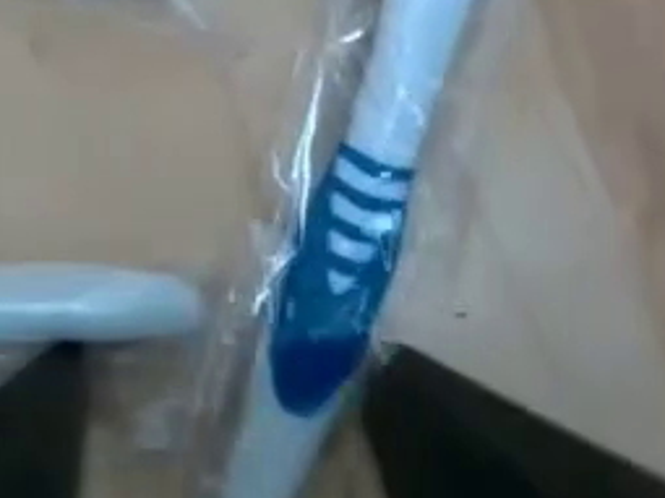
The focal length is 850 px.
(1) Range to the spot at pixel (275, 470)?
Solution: 9.2cm.
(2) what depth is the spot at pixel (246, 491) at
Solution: 9.1cm.
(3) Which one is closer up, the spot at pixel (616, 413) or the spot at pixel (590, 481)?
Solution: The spot at pixel (590, 481).
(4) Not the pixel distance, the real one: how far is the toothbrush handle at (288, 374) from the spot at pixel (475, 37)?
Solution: 4.3cm.
